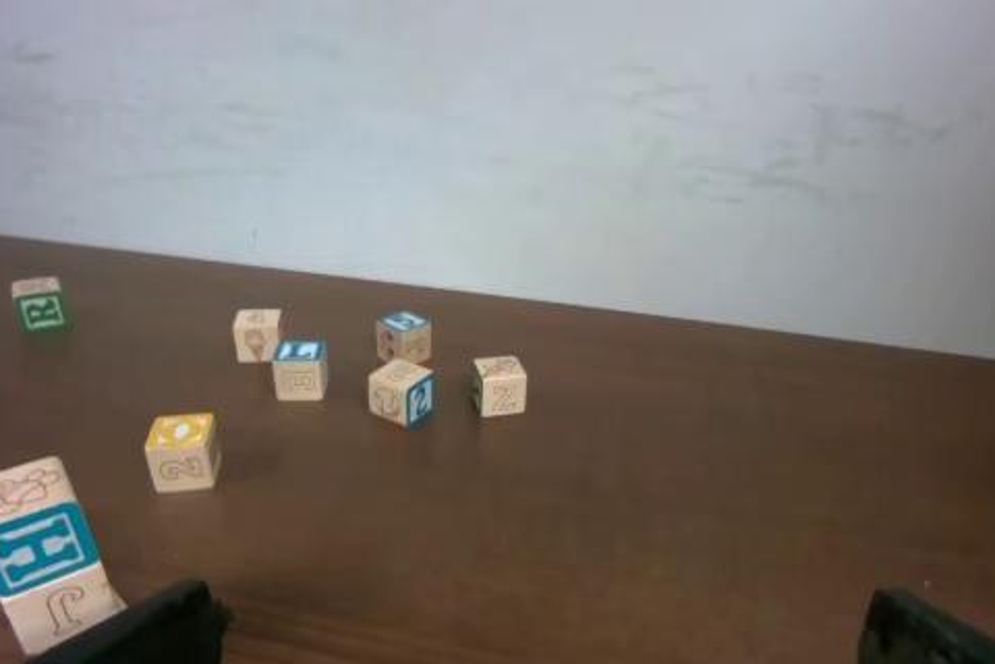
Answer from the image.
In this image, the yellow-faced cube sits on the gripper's left.
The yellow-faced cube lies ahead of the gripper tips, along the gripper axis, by 9.2 inches.
